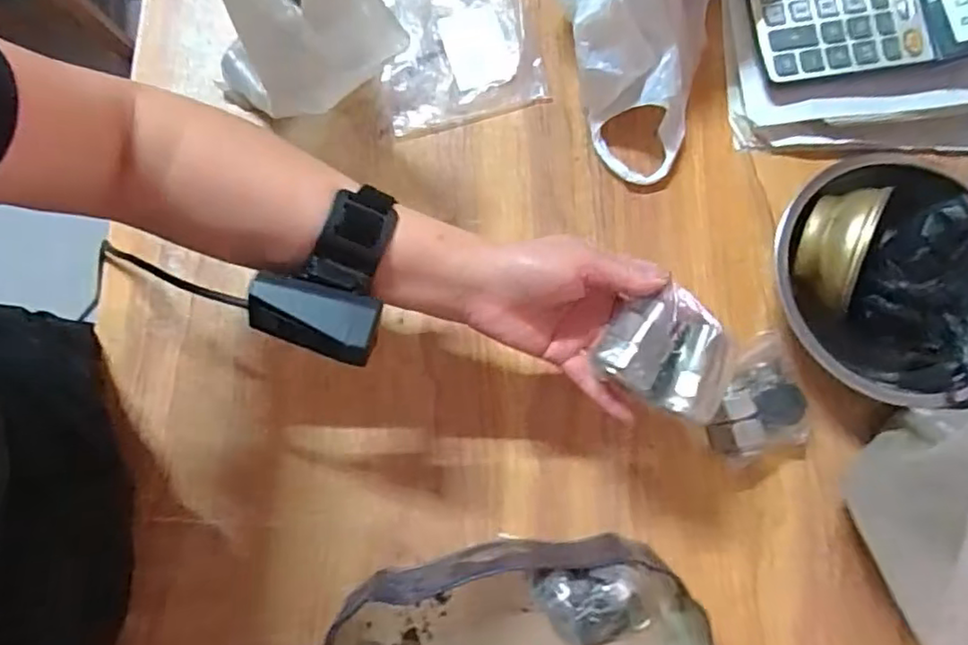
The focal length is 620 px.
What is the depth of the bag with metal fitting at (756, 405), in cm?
44.0
